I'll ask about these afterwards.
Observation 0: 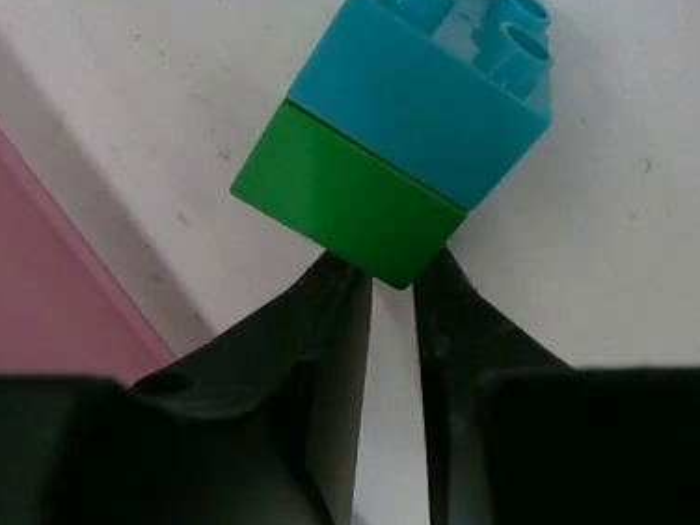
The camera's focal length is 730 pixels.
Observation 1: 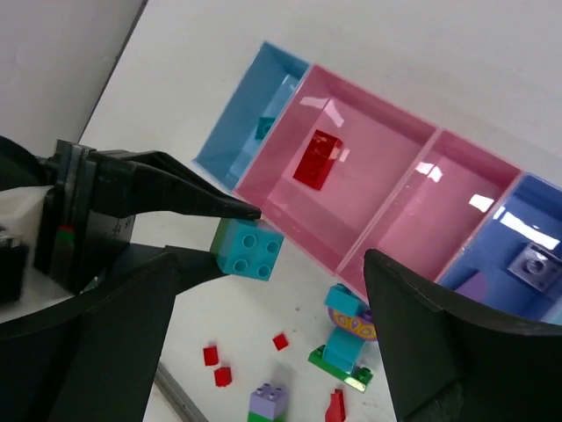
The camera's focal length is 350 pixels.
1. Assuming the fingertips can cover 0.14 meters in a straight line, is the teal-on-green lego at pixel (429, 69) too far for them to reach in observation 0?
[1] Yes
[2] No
2
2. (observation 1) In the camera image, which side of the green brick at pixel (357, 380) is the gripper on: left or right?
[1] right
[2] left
2
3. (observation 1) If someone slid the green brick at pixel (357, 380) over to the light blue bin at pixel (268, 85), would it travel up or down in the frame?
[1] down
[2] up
2
